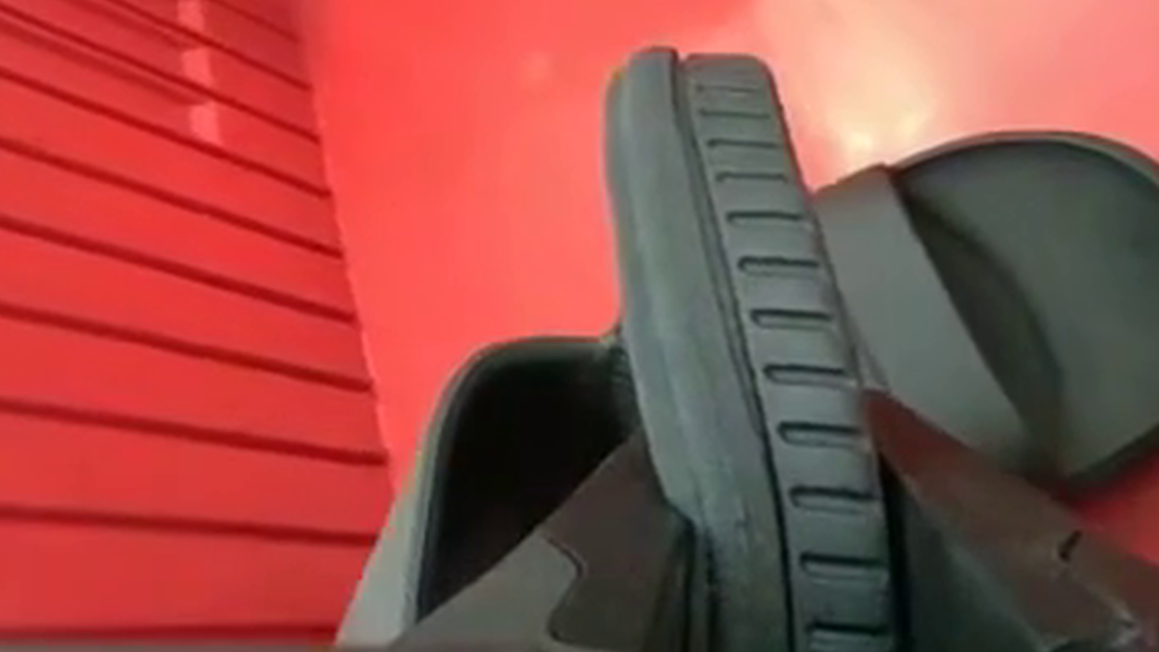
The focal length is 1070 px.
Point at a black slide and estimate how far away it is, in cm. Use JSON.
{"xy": [726, 284], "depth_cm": 9.4}
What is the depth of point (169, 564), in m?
0.304
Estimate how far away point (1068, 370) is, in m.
0.247
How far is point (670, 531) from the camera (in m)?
0.075
